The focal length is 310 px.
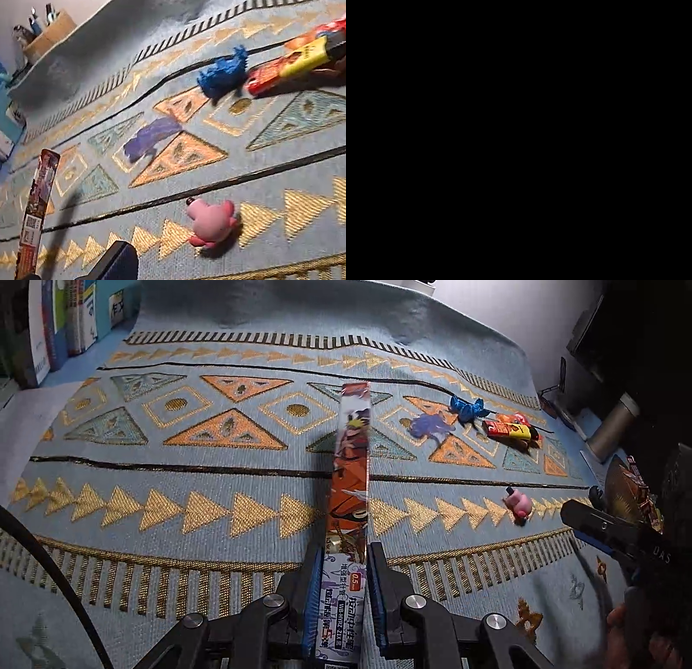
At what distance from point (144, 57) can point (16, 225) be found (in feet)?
0.841

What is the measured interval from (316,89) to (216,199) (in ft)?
0.323

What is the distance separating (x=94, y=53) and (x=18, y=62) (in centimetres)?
24.1

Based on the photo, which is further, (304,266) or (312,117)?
(312,117)

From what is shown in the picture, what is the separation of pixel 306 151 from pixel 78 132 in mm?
290

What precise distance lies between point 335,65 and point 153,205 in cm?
15.5

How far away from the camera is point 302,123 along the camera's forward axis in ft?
0.578

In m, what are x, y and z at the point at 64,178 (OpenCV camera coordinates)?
(-0.123, 0.040, 0.324)

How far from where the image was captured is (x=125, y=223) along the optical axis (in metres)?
0.217

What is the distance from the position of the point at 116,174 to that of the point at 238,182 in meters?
0.121

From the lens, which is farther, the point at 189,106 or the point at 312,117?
the point at 189,106

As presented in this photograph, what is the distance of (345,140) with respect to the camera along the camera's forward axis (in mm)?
150

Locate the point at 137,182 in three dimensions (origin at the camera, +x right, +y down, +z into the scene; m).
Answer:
(-0.029, 0.033, 0.238)

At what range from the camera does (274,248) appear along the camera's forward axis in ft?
0.453

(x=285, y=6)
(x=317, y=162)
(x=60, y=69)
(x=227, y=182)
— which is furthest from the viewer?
(x=60, y=69)

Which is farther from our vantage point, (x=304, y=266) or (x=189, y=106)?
(x=189, y=106)

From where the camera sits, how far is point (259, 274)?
134mm

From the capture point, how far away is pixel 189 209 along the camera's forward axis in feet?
0.549

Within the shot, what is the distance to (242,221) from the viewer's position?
6.27 inches

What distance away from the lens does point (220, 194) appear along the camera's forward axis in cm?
18.1

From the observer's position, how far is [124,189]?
244 millimetres

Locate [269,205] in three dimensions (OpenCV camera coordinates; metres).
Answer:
(0.051, 0.036, 0.155)

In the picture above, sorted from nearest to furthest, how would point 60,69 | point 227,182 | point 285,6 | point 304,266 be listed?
point 304,266 < point 227,182 < point 285,6 < point 60,69
